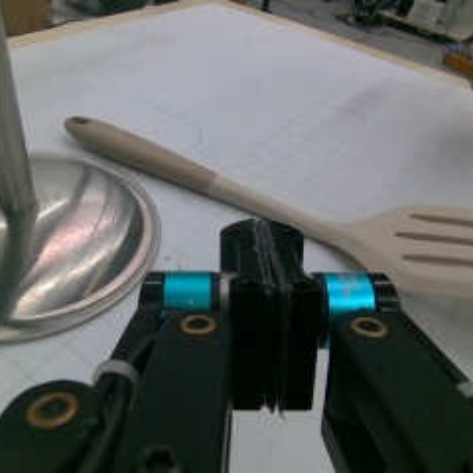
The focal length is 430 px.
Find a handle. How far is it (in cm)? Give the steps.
Location: (99, 135)
Edge pixels: (65, 123), (321, 229)
Size in the image = √((321 - 65)² + (229 - 123)²) = 277 px
Physical size ≈ 18.8 cm
Distance = focal length · physical size / size in the image = 430 · 18.8 / 277 = 29.2 cm
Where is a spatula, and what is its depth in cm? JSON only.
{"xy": [450, 251], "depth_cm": 22.6}
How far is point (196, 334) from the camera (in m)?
0.064
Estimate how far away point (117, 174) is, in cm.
27.9
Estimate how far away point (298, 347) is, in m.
0.072
